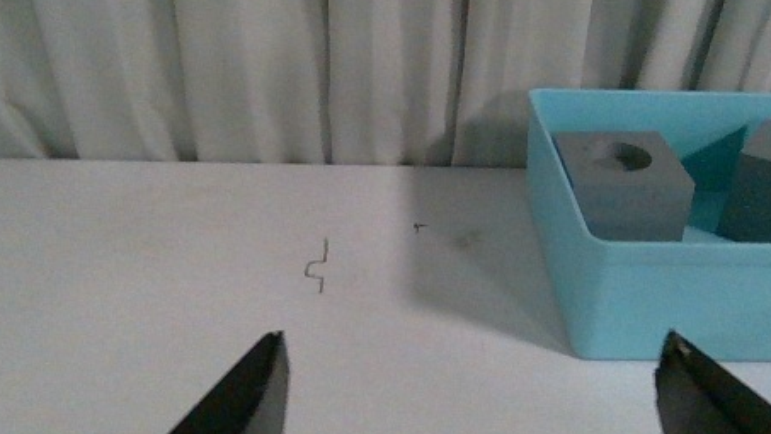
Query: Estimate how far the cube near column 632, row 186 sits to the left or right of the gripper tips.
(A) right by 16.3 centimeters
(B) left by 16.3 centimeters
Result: (A) right by 16.3 centimeters
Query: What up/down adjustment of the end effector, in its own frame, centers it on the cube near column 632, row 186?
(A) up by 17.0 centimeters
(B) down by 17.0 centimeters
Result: (B) down by 17.0 centimeters
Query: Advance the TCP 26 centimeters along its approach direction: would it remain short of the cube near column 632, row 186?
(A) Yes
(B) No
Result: (A) Yes
